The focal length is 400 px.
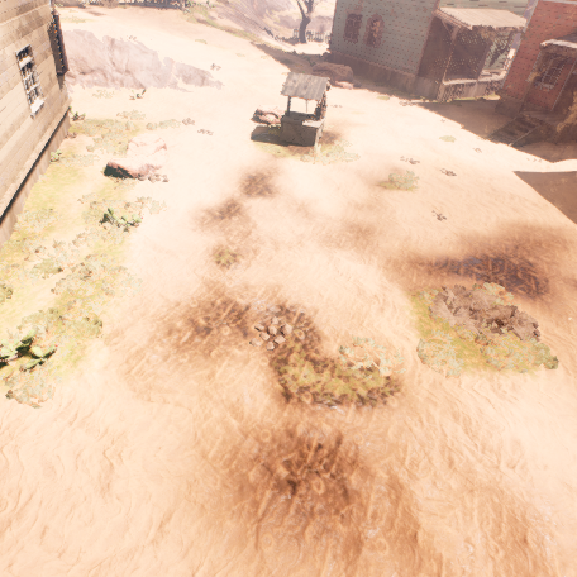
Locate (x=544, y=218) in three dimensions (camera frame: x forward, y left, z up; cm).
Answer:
(1269, -752, 212)

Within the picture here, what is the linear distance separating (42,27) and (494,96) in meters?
24.0

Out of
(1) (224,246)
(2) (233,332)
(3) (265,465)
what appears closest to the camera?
(3) (265,465)

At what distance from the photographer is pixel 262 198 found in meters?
11.9

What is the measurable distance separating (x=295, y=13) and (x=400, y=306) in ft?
148

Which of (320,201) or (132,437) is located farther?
(320,201)

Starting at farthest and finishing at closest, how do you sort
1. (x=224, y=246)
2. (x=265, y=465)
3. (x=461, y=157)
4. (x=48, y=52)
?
1. (x=461, y=157)
2. (x=48, y=52)
3. (x=224, y=246)
4. (x=265, y=465)

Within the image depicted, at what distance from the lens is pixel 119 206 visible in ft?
34.7

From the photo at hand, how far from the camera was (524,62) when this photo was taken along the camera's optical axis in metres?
20.0

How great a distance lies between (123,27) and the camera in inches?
837

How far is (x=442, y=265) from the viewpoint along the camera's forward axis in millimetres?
10066

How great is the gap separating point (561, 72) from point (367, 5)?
12.1 metres

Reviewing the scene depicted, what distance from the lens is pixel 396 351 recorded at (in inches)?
306

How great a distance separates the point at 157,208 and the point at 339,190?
565 centimetres

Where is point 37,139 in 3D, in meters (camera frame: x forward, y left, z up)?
(10.72, 7.15, 4.23)

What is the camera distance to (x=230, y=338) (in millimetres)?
7472

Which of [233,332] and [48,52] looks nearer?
[233,332]

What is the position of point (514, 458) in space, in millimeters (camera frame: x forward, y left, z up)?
(6418, -3286, -2487)

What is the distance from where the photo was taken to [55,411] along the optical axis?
588 centimetres

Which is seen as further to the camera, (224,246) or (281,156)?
(281,156)

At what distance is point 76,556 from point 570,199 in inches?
632

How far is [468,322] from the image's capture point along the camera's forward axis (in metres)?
8.05

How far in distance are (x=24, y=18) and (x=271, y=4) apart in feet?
130
